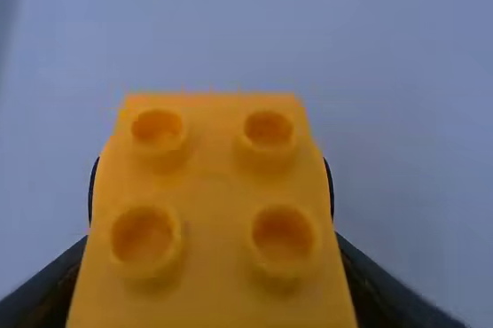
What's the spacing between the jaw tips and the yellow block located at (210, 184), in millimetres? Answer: Around 34 millimetres
